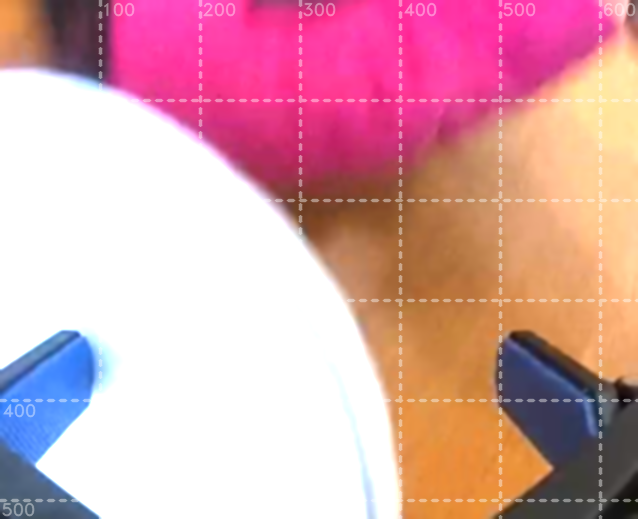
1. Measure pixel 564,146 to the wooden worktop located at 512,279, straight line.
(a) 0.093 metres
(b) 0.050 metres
(a)
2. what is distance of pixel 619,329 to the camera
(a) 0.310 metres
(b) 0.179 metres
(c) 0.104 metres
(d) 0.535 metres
(a)
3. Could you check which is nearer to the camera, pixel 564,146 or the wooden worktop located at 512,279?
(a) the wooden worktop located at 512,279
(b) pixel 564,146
(a)
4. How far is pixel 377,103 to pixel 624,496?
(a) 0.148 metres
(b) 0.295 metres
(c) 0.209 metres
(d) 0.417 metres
(a)
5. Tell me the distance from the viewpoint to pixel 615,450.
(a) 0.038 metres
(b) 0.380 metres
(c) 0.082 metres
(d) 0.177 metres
(c)
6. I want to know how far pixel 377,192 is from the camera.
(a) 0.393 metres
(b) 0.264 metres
(b)
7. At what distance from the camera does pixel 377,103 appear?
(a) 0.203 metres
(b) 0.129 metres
(a)
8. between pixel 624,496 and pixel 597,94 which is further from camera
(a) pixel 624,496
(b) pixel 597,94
(b)
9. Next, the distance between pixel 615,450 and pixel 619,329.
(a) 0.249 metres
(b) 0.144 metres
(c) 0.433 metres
(a)
